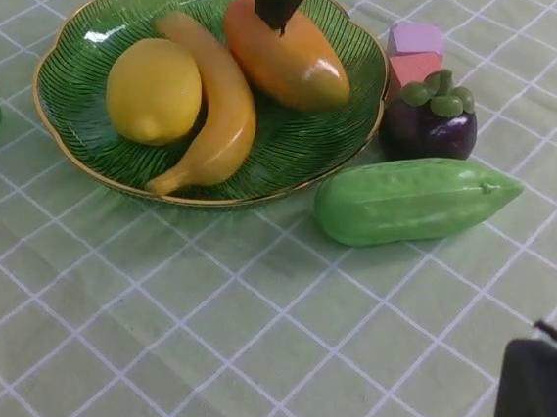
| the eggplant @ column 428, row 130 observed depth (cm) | 58 |
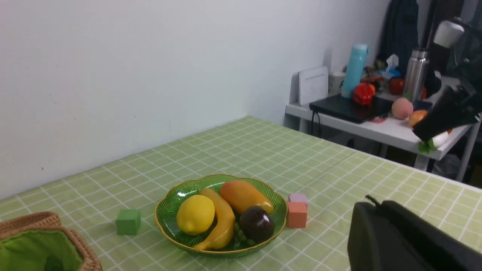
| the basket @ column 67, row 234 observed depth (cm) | 43 |
